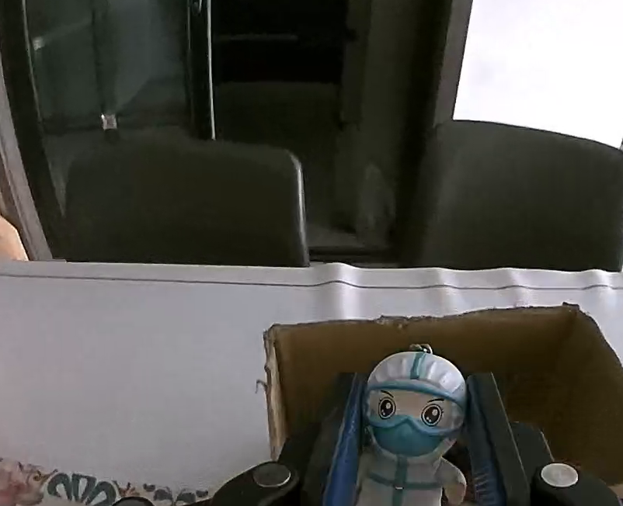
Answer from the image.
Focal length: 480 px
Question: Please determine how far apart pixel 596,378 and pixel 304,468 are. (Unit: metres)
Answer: 0.301 metres

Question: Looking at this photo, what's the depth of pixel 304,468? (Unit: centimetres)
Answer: 8.3 centimetres

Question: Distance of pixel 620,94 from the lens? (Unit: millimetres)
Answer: 1208 millimetres

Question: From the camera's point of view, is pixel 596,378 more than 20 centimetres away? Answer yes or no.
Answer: Yes

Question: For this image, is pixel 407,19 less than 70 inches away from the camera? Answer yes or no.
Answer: Yes

